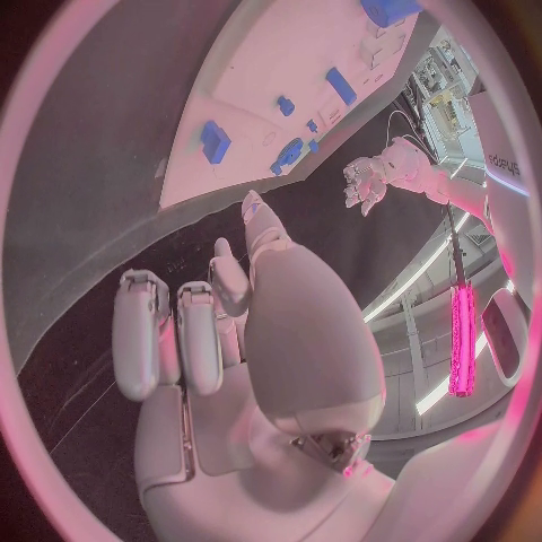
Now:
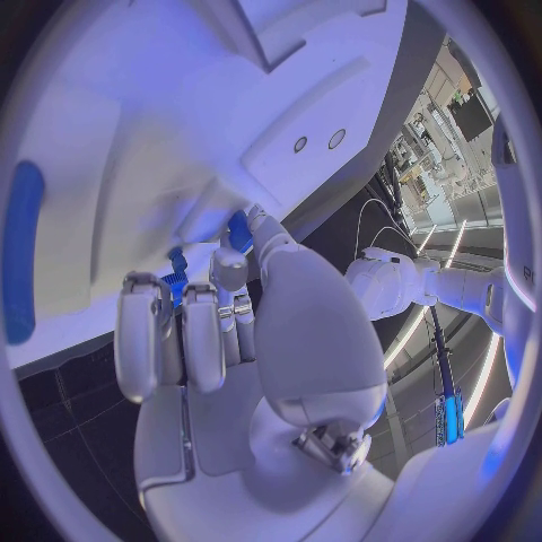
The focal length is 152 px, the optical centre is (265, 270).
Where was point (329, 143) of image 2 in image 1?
[374, 81]
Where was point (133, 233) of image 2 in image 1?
[313, 104]
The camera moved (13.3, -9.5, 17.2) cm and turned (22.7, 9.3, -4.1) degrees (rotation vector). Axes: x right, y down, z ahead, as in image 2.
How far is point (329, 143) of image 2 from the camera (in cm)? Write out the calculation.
In image 1: (374, 81)
Lens distortion: too large to triangulate
Depth by eye ≈ 11.8 cm
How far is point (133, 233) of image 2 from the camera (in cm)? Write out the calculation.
In image 1: (313, 104)
Lens distortion: too large to triangulate
Depth by eye ≈ 7.4 cm
